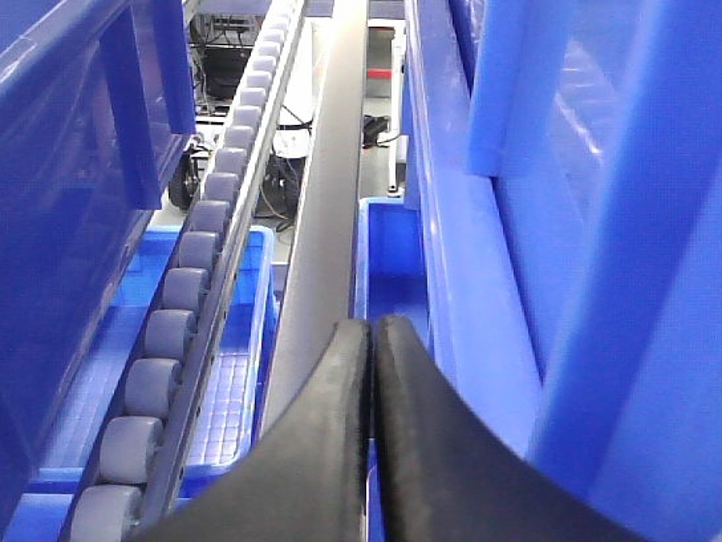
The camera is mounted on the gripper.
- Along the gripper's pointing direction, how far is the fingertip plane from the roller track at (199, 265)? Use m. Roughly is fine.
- 0.29 m ahead.
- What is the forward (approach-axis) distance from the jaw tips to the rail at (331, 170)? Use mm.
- 387 mm or so.
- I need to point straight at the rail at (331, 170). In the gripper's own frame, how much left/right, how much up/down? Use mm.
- The gripper should go 27 mm left and 91 mm down.
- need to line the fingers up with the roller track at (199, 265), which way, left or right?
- That's left.
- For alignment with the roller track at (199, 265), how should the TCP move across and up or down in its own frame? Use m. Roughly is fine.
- Shift 0.11 m left and 0.13 m down.
